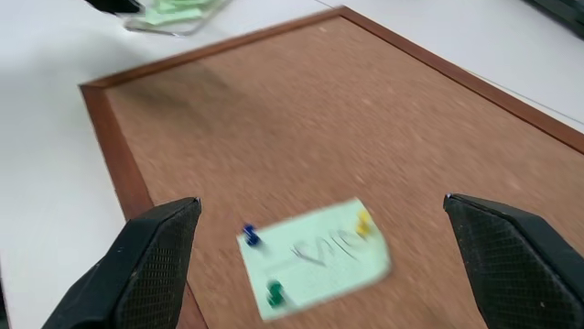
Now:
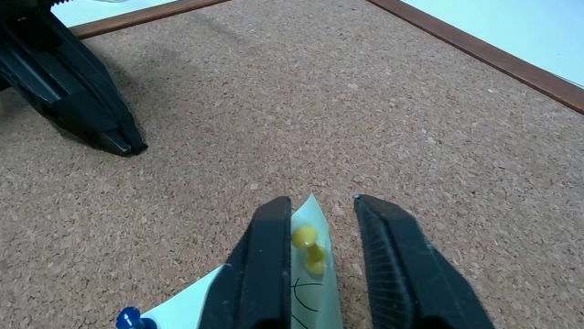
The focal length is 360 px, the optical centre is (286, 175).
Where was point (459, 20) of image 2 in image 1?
[446, 50]
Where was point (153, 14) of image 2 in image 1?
[218, 48]
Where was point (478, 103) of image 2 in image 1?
[452, 112]
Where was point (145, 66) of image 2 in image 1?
[220, 88]
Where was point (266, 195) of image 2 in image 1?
[314, 171]
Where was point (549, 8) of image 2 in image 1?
[517, 39]
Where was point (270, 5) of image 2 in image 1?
[304, 40]
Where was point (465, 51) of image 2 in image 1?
[447, 75]
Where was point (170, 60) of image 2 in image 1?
[237, 84]
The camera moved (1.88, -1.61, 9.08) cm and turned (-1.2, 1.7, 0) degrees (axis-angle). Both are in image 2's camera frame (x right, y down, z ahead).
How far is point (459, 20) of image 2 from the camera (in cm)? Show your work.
In image 1: (446, 50)
Lens distortion: small
Corrected for the turn = (446, 50) rotated by (1.2, -1.7, 0) degrees = (435, 43)
Parallax in x = 435 - 459 = -24 px
Pixels from centre = 435 - 286 = 149 px
Depth = (focal length · move right - pixels from centre · move ahead) / parallax = (360 · 1.88 - 149 · 9.08) / (-24) = (676.8 - 1352.92) / (-24) = -676.12 / (-24) = 28.2 cm
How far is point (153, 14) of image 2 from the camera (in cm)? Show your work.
In image 1: (218, 48)
Lens distortion: small
Corrected for the turn = (218, 48) rotated by (1.2, -1.7, 0) degrees = (206, 39)
Parallax in x = 206 - 153 = 53 px
Pixels from centre = 206 - 286 = -80 px
Depth = (focal length · move right - pixels from centre · move ahead) / parallax = (360 · 1.88 - (-80) · 9.08) / 53 = (676.8 - (-726.4)) / 53 = 1403.2 / 53 = 26.5 cm
